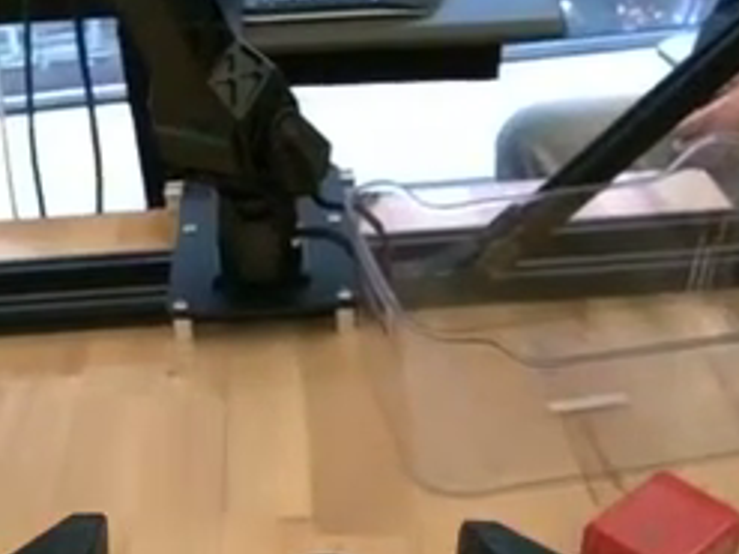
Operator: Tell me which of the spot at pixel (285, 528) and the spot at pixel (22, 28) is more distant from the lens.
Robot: the spot at pixel (22, 28)
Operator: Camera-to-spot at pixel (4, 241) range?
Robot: ~73.7 centimeters
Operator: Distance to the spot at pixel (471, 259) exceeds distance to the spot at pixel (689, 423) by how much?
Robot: ~12.8 centimeters
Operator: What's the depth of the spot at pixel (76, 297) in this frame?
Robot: ~66.0 centimeters
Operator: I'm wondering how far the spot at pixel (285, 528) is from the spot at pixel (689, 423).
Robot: ~21.0 centimeters
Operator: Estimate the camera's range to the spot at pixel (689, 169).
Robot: ~65.3 centimeters
